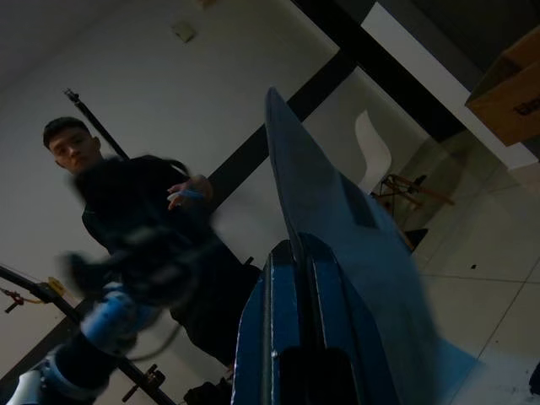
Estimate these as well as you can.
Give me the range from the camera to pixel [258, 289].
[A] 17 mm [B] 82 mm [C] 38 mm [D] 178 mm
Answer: B
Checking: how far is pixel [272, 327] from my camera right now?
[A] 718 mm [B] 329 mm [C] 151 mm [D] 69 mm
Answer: D
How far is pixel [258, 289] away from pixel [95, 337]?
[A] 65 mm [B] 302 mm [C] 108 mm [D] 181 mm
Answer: B
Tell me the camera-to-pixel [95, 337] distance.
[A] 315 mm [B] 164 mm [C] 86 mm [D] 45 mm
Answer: A
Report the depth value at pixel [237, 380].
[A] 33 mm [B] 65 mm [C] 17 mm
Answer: B
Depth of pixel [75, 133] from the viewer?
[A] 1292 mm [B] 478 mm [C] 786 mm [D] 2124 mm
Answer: A
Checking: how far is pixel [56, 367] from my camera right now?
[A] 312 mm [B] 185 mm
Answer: A
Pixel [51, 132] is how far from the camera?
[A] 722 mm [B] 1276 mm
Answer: B
